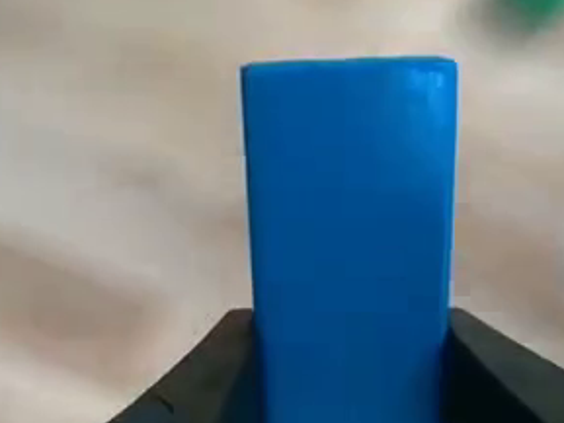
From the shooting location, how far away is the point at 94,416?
0.791 ft

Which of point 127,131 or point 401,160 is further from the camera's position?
point 127,131

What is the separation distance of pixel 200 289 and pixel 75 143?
7.2 cm

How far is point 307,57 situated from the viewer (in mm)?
237

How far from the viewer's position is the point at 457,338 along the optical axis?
0.091 meters

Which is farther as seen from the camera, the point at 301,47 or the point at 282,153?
the point at 301,47

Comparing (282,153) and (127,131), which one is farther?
(127,131)

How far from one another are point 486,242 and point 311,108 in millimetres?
177

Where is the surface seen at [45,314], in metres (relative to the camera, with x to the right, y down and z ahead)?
(-0.089, 0.039, 0.240)

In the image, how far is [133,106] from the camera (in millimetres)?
238

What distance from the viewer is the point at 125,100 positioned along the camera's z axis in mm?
237

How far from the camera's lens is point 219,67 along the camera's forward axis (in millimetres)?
237

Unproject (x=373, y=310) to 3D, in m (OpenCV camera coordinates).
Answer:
(0.013, 0.014, 0.088)

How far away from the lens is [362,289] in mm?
88

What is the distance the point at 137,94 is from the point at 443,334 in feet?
0.575

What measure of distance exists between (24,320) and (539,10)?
8.87 inches

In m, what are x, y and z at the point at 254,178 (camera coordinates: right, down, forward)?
(-0.004, -0.004, 0.086)

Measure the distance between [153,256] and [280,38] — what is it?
0.310 ft

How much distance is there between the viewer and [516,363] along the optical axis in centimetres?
8.2

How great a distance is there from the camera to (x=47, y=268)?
0.239 m

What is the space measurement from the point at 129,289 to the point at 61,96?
7.6 centimetres
